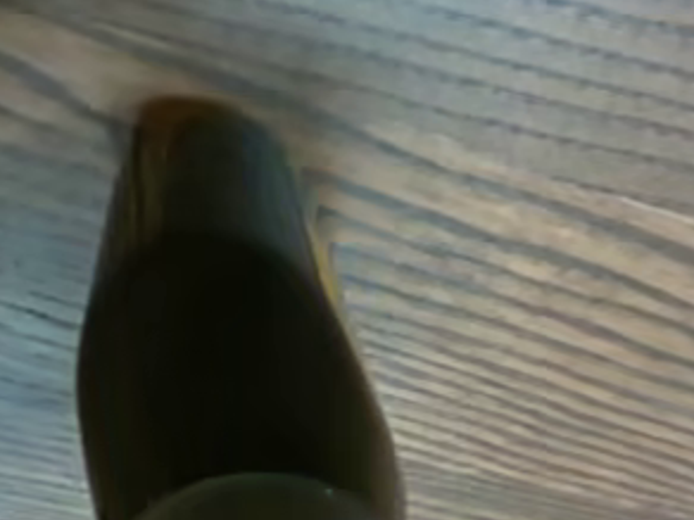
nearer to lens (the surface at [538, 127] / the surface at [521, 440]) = the surface at [538, 127]
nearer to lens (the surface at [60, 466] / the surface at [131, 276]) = the surface at [131, 276]
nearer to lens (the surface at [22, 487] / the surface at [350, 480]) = the surface at [350, 480]
